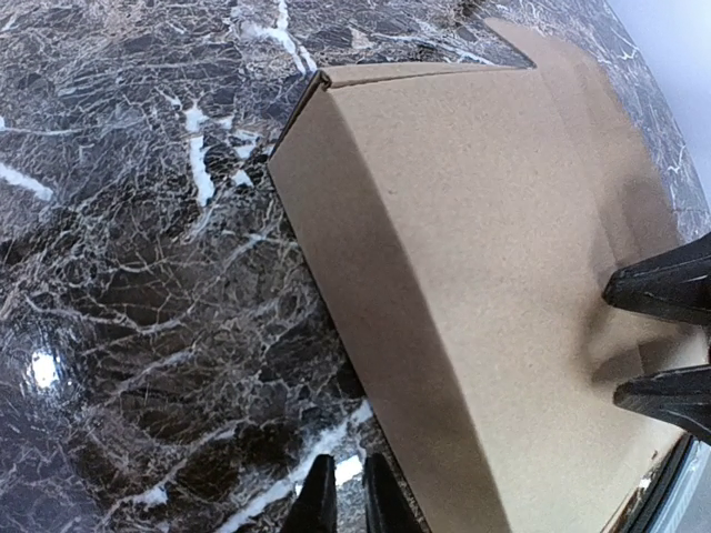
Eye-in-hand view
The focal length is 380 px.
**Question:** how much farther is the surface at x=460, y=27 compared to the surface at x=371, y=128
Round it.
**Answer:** 11 cm farther.

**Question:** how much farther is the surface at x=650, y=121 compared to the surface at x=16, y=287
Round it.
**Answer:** 25 cm farther.

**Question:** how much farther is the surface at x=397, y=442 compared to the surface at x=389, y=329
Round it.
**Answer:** 2 cm farther.

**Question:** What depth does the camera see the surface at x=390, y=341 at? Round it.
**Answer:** Depth: 10 cm.

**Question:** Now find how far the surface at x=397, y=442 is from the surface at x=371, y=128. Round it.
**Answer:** ~10 cm

